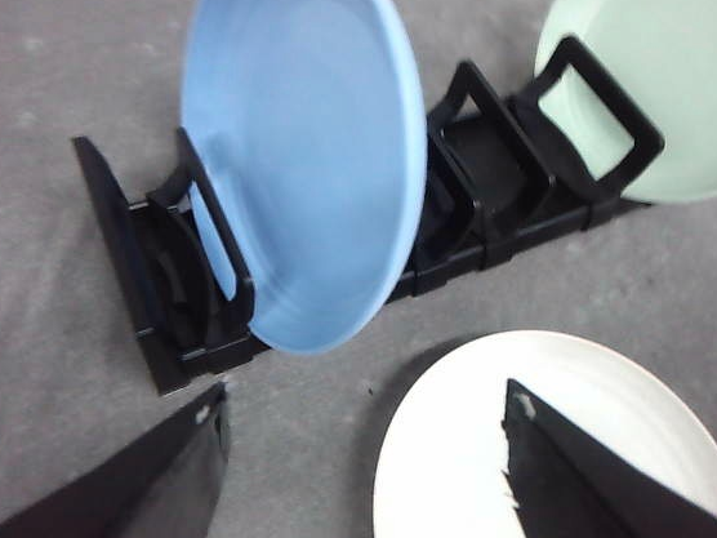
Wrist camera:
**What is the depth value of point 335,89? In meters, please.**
0.277 meters, roughly.

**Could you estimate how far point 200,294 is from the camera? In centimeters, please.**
Its depth is about 33.5 centimeters.

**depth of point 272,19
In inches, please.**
Depth: 12.0 inches.

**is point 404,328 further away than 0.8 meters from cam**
no

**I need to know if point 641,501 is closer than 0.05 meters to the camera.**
no

